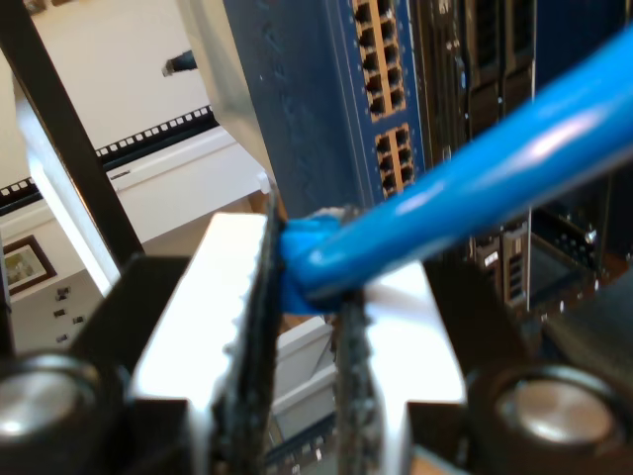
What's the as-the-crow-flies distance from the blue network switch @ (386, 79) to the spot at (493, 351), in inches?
12.7 in.
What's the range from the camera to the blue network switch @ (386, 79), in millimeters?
378 mm.
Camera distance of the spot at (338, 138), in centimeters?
42.4 cm.
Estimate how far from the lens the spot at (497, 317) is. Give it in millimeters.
83 mm.
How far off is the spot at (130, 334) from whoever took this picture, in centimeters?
7.7 cm.
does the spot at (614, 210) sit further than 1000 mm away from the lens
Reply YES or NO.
NO.
